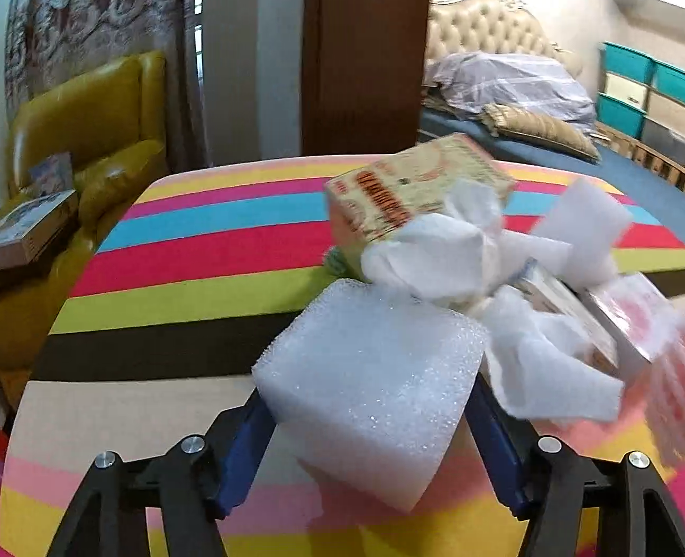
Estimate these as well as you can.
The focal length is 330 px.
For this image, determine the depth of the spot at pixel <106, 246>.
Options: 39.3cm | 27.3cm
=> 27.3cm
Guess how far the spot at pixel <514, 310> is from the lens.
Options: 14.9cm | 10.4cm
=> 10.4cm
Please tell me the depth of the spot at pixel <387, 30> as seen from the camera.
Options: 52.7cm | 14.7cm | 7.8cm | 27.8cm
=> 52.7cm
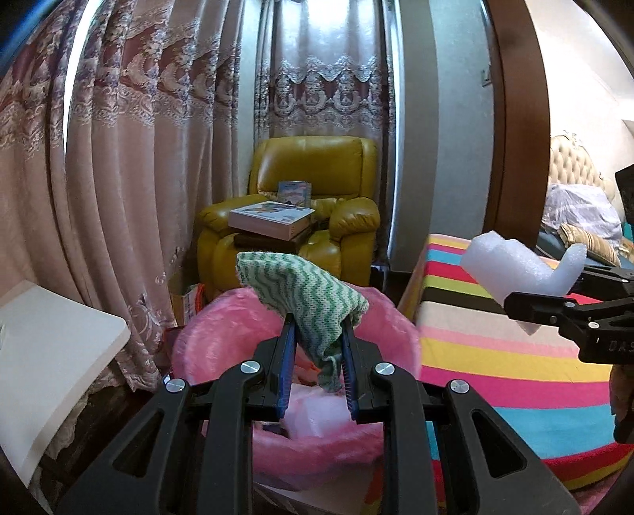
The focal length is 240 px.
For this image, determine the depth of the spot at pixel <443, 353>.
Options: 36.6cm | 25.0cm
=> 25.0cm
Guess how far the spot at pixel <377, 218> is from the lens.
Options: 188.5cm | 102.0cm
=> 102.0cm
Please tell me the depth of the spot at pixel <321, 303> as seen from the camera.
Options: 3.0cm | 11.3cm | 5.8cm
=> 11.3cm
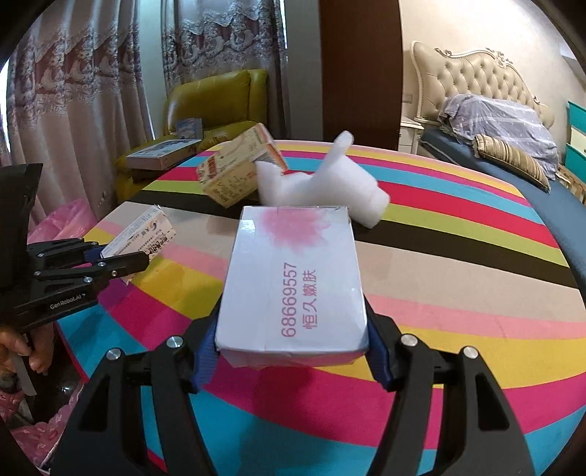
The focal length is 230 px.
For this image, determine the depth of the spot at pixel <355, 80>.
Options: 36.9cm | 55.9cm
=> 55.9cm
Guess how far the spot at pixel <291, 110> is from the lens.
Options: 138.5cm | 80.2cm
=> 138.5cm
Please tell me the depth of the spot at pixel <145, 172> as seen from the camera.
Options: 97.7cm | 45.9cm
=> 97.7cm
